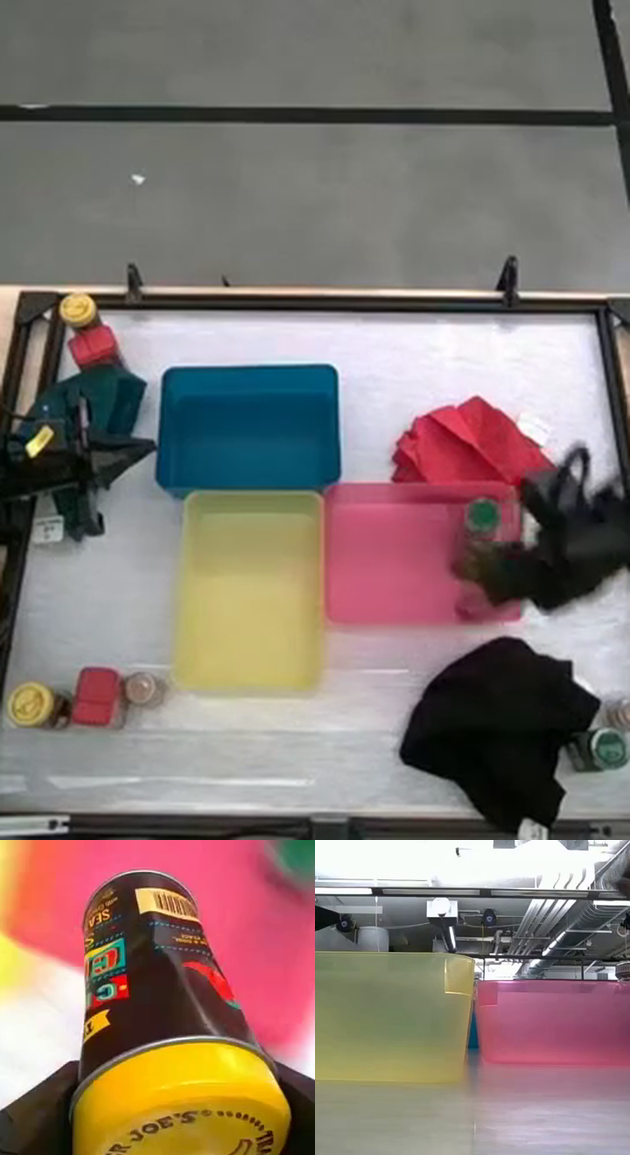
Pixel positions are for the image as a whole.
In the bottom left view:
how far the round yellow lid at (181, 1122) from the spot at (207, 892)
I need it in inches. 11 in.
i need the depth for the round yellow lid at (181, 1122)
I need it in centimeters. 8 cm.
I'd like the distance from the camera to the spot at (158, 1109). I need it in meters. 0.07 m.
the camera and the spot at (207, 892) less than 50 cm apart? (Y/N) Y.
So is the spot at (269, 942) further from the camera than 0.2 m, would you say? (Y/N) Y.
